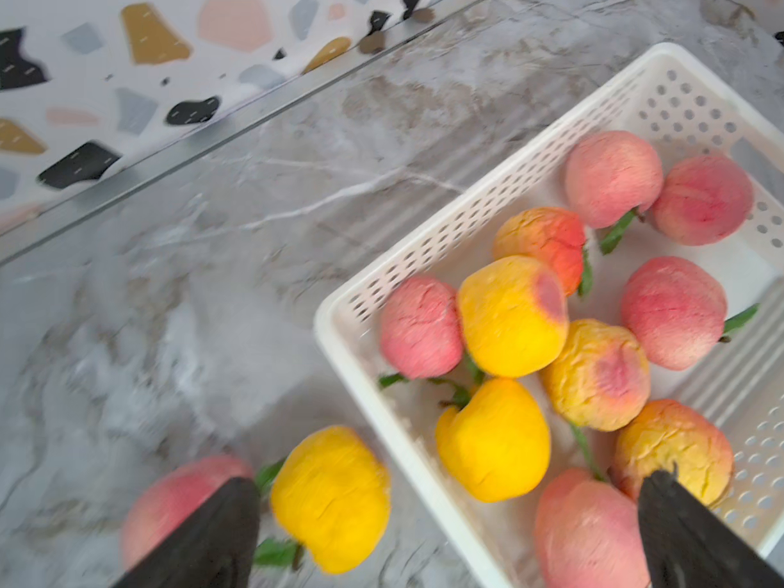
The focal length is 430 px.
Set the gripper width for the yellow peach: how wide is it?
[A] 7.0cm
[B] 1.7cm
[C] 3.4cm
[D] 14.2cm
A
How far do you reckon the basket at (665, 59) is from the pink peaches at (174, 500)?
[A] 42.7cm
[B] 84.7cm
A
